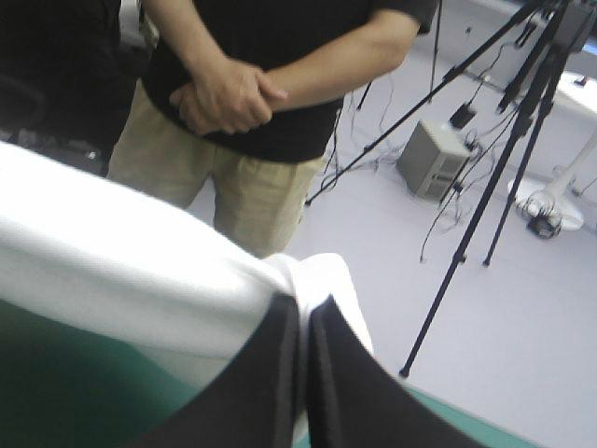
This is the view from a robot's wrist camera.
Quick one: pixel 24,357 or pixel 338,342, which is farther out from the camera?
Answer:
Pixel 24,357
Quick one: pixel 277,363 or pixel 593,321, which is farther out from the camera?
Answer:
Pixel 593,321
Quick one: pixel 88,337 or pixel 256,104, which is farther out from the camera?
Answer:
Pixel 256,104
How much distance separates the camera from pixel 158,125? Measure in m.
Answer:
0.811 m
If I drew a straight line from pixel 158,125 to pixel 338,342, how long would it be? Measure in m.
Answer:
0.779 m
